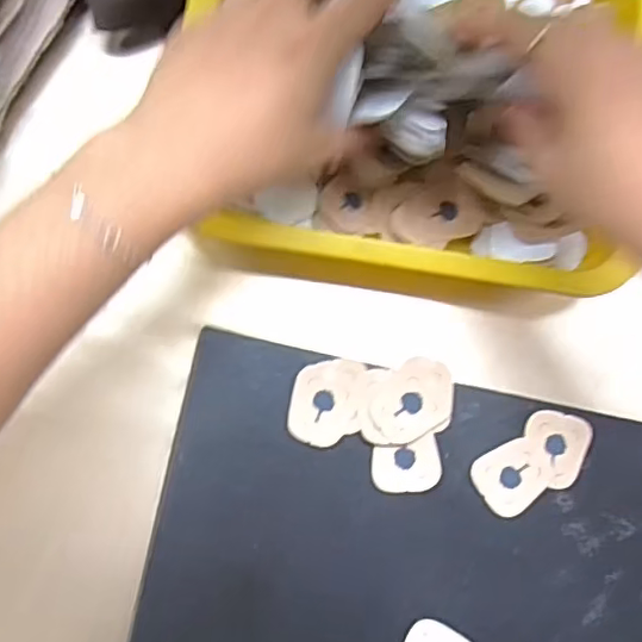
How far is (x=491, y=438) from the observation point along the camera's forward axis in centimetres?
35.2

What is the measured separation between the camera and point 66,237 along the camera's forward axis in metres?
0.24

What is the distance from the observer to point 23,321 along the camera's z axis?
23.1 cm

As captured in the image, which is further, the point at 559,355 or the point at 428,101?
the point at 559,355

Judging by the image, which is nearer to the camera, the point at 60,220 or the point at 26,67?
the point at 60,220

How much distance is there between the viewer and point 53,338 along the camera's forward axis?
9.60 inches

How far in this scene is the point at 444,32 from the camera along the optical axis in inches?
12.07

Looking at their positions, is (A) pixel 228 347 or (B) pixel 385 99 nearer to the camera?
(B) pixel 385 99

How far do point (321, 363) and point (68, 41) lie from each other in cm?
23.0

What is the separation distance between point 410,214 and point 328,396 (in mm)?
112

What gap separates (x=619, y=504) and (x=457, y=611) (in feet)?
0.34

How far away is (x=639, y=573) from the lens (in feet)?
1.15

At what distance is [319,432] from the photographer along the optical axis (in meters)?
0.34

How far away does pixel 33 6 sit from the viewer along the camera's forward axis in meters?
0.35

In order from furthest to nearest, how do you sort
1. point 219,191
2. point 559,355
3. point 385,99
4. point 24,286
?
point 559,355, point 385,99, point 219,191, point 24,286

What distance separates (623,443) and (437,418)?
0.331 feet

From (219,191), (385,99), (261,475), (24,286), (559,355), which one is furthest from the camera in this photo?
(559,355)

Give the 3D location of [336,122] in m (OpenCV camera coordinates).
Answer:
(0.007, -0.088, 0.296)

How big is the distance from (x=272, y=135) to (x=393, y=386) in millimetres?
147

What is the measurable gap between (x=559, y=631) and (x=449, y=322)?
177 millimetres

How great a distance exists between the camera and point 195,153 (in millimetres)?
249

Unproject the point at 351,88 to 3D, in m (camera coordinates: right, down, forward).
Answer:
(0.014, -0.102, 0.295)

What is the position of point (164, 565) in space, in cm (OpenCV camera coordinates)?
(-7.8, 12.2, 33.4)
